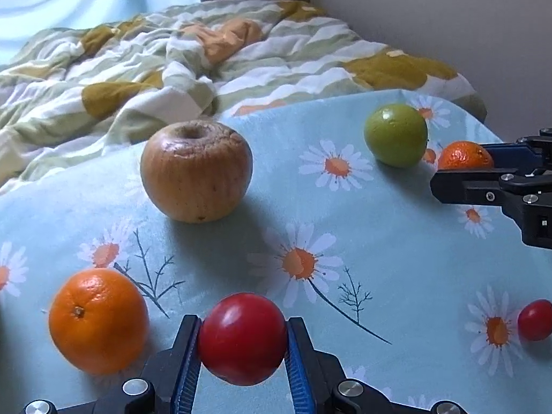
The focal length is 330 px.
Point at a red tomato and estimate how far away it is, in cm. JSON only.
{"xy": [242, 338], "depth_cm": 10.3}
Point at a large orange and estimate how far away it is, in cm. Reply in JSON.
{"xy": [99, 322], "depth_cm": 14.8}
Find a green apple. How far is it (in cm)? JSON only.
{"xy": [396, 135], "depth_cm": 22.7}
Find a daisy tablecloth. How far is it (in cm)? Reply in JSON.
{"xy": [380, 246], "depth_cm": 21.8}
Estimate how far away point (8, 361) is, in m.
0.175
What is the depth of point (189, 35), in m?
0.697
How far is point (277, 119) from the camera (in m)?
0.296
